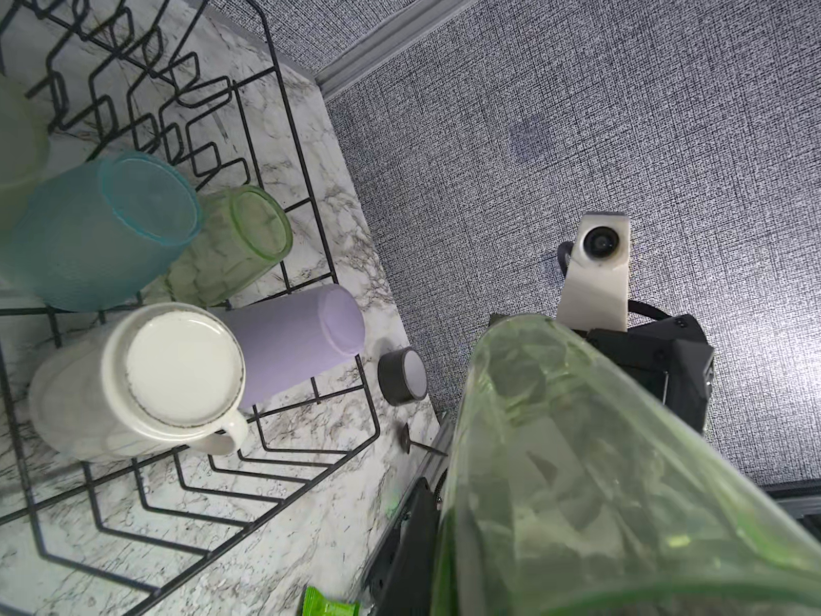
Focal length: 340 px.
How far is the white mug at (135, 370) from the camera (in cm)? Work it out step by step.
Actual span ≈ 7.7 cm
Edge pixels: (133, 311), (140, 455)
Span in pixels = √((140 − 133)² + (455 − 311)²) = 144 px
Depth = focal length × actual span / span in pixels = 340 × 7.7 / 144 = 18.2 cm
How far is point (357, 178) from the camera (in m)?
0.770
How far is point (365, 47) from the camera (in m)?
0.682
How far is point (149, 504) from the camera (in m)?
0.263
